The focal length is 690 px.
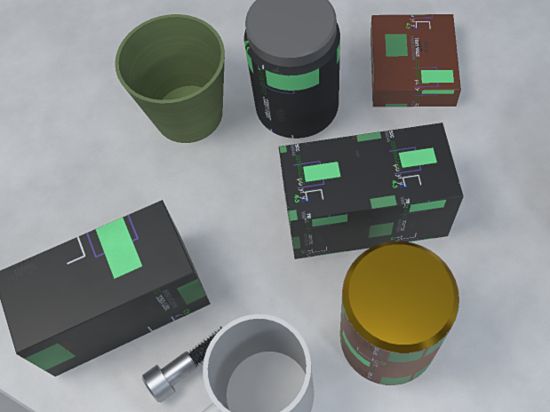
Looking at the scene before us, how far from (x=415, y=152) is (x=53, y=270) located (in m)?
0.276

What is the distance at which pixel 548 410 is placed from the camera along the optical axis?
50.2 cm

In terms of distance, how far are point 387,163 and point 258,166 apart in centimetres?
13.6

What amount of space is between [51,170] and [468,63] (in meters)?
0.393

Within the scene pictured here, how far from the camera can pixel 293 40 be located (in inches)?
20.24

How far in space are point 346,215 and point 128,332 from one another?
0.616 ft

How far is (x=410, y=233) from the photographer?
1.796 ft

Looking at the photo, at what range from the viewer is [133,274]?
0.490m

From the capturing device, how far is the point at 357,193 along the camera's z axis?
50.4cm

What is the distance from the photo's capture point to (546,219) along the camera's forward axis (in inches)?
22.27

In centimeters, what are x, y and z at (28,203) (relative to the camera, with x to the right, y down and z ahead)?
(-21.3, -0.2, 60.6)

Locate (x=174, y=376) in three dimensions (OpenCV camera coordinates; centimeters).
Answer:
(-7.4, 12.6, 51.4)

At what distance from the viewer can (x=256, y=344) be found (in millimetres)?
510

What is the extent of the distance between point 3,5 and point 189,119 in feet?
0.905

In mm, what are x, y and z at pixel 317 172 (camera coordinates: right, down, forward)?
(32, -25, 513)

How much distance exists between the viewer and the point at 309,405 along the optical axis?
19.21 inches

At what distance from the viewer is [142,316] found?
514 mm
